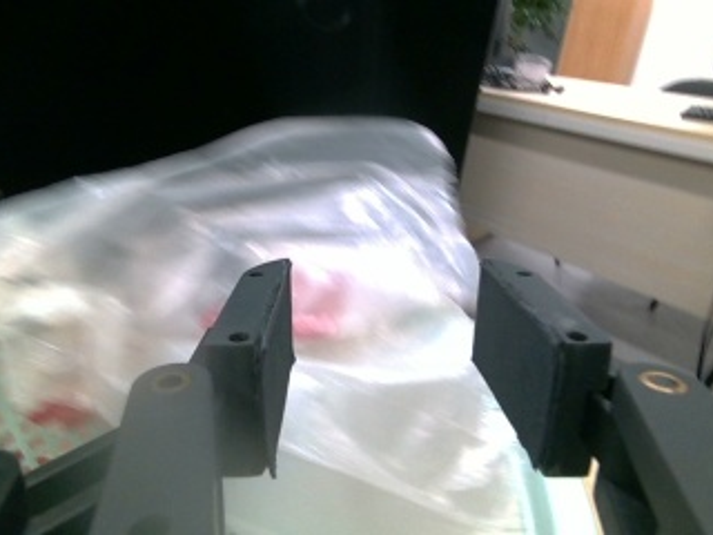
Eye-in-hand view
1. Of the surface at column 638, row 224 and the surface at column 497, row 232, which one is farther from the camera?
surface at column 497, row 232
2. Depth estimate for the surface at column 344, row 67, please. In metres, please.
1.49
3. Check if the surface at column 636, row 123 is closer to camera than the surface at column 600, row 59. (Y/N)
Y
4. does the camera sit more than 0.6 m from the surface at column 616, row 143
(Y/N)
Y
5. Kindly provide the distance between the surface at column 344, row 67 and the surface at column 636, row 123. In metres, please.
0.85
